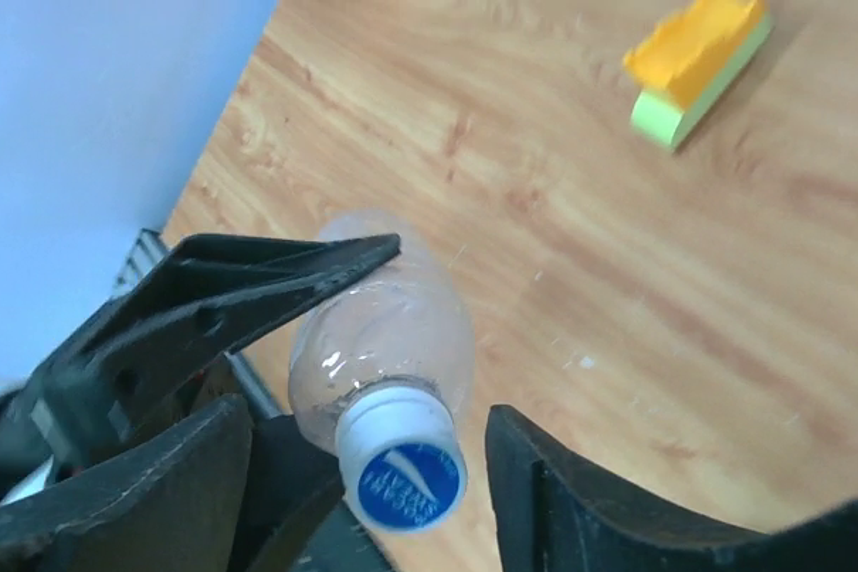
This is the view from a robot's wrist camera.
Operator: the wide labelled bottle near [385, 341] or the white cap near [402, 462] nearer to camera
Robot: the white cap
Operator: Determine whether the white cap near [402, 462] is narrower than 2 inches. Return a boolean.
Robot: true
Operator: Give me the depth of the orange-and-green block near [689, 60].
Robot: ~31.9 centimetres
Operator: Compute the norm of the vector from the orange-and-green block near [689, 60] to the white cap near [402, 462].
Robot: ~29.5 centimetres
